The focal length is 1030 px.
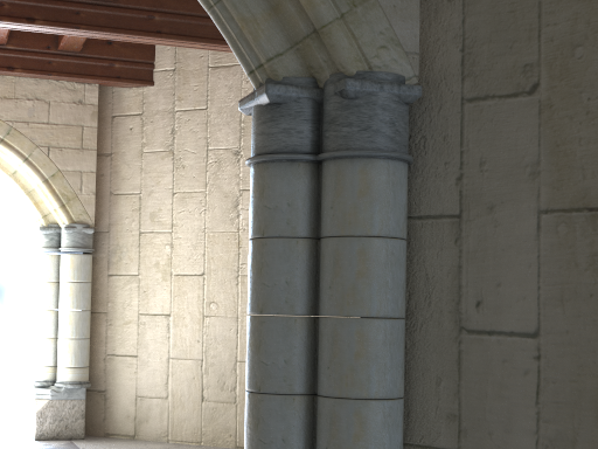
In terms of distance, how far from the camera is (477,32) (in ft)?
10.0

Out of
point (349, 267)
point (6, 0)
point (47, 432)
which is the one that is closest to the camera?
point (349, 267)

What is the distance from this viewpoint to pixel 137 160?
8651mm

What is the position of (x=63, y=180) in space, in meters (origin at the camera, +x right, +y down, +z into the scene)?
(-1.93, -0.36, 8.45)

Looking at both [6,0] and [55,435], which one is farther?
[55,435]

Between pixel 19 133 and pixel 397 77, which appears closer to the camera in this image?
pixel 397 77

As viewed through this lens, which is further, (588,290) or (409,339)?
(409,339)

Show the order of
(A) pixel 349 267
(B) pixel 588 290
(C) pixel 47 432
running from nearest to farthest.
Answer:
(B) pixel 588 290 < (A) pixel 349 267 < (C) pixel 47 432

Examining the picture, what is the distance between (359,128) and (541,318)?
74 centimetres

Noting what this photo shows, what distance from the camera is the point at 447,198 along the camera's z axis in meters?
3.07

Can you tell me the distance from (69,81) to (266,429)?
6026 millimetres

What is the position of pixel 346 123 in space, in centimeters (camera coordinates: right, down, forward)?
(14, -29, 302)

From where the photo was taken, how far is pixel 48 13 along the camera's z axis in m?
6.91

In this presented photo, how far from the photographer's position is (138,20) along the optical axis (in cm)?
712

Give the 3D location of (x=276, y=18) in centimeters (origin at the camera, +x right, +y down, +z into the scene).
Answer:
(-7, -61, 311)

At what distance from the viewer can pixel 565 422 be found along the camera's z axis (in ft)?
9.09

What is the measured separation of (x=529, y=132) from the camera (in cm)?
292

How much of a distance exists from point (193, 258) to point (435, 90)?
5.41m

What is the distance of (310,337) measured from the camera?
306 centimetres

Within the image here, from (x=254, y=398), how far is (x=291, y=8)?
1.15m

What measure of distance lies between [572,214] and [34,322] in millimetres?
8075

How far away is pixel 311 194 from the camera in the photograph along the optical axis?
309 cm

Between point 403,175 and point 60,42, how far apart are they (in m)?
5.78
